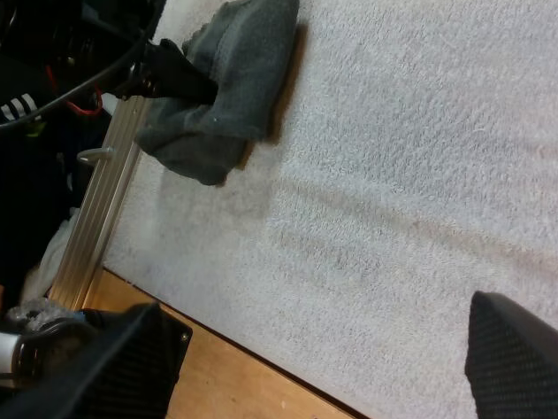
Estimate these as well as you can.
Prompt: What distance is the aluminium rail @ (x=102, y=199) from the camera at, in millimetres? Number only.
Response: 709

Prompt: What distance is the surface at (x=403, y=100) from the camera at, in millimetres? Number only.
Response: 366

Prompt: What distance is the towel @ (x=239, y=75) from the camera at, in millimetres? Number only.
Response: 476

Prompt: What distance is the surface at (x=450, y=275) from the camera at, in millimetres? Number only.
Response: 327

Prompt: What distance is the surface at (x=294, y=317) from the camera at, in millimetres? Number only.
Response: 418

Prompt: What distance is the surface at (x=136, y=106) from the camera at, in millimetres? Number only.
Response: 692

